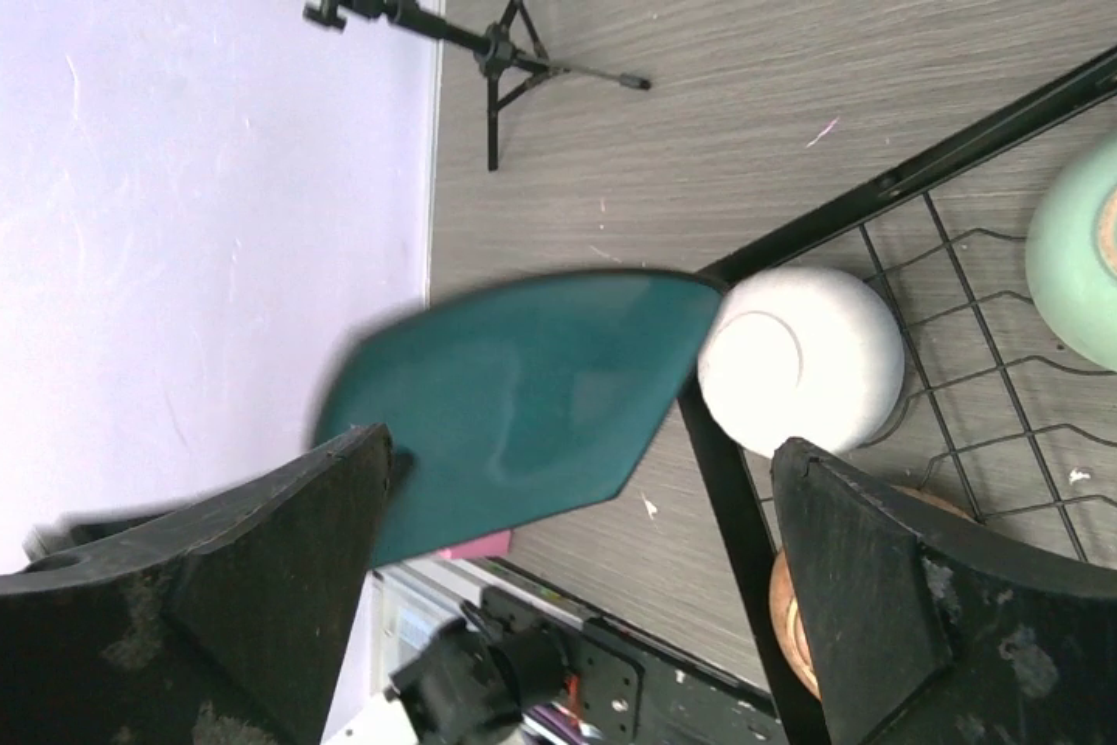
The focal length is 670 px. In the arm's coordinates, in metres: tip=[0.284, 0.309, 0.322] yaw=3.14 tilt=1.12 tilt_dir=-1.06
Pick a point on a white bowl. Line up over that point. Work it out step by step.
White bowl: at (802, 360)
Where the gripper would land: (977, 415)
Offset right in the picture ≈ -0.057 m
Offset up in the picture ≈ 0.028 m
Picture right, in the arm's axes = (cos(yaw), sin(yaw)) = (cos(3.14), sin(3.14)) = (-1.000, 0.002)
Picture up, in the arm's axes = (-sin(yaw), cos(yaw)) = (-0.002, -1.000)
Move = offset right * picture right + offset up * picture up = -0.057 * (-1.000, 0.002) + 0.028 * (-0.002, -1.000) = (0.057, -0.028) m
Target = tip + move = (0.284, 0.309) + (0.057, -0.028) = (0.341, 0.281) m
Length of the move = sqrt(0.057^2 + (-0.028)^2) = 0.064 m
Lined up already (within 0.02 m)? 0.064 >= 0.02, so no
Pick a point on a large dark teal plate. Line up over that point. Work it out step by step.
Large dark teal plate: at (520, 384)
Where the gripper would land: (977, 415)
Offset right in the picture ≈ -0.104 m
Offset up in the picture ≈ 0.015 m
Picture right, in the arm's axes = (cos(yaw), sin(yaw)) = (cos(3.14), sin(3.14)) = (-1.000, 0.002)
Picture up, in the arm's axes = (-sin(yaw), cos(yaw)) = (-0.002, -1.000)
Move = offset right * picture right + offset up * picture up = -0.104 * (-1.000, 0.002) + 0.015 * (-0.002, -1.000) = (0.104, -0.015) m
Target = tip + move = (0.284, 0.309) + (0.104, -0.015) = (0.388, 0.294) m
Length of the move = sqrt(0.104^2 + (-0.015)^2) = 0.105 m
Lined up already (within 0.02 m)? 0.105 >= 0.02, so no
